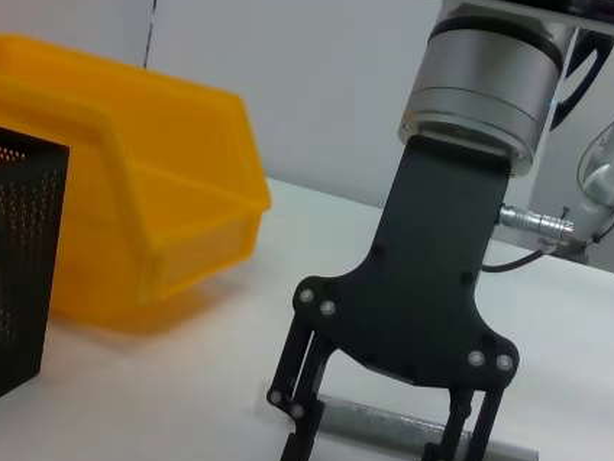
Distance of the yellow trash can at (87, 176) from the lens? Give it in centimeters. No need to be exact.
44 cm.
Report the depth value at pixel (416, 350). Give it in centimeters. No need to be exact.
31 cm.
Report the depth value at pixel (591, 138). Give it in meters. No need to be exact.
2.53 m.
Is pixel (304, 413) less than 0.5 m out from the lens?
Yes.
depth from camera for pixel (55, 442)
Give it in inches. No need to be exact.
14 in.
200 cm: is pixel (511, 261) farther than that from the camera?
No.
